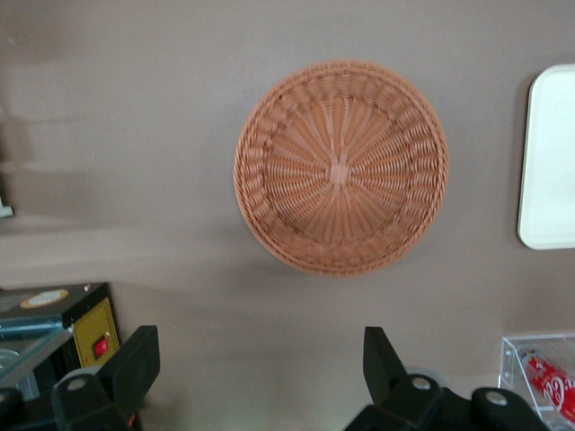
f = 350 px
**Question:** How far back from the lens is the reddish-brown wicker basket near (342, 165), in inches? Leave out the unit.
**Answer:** 20.5

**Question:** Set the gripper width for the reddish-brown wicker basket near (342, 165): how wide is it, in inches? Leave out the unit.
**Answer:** 11.4

